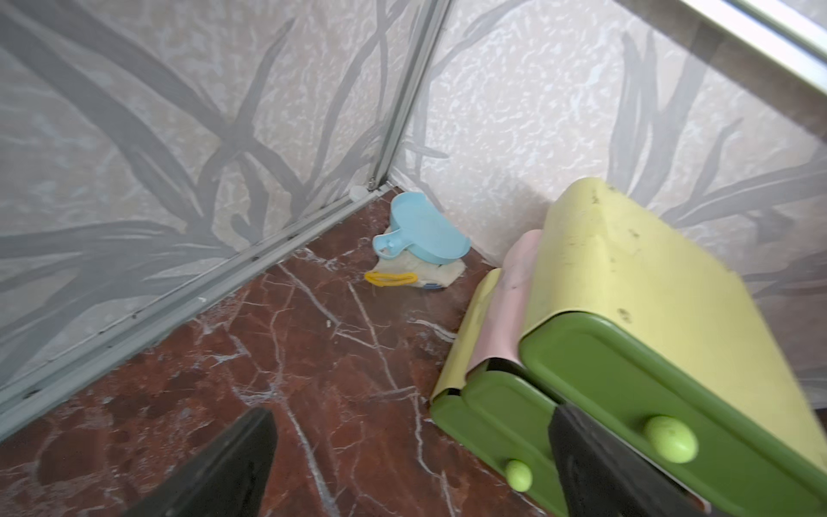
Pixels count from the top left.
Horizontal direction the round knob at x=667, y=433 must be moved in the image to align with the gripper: left.
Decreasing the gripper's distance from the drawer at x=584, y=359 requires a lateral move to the right.
